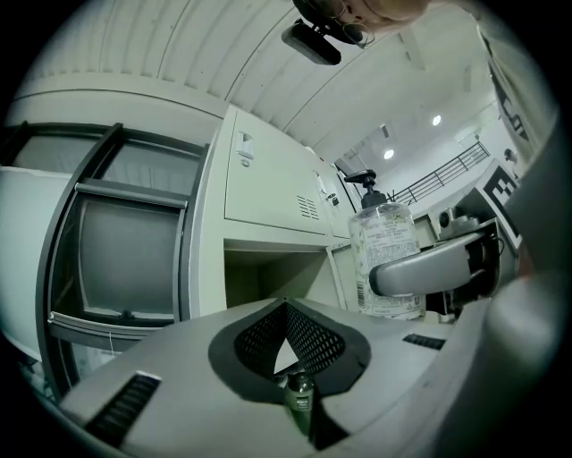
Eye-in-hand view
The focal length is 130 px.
**which one is more distant point (266, 238) or point (385, 299)**
Point (266, 238) is deeper.

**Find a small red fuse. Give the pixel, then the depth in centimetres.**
I can't see the small red fuse here.

**is there a bottle here**
yes

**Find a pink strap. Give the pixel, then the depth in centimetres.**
There isn't a pink strap in this view.

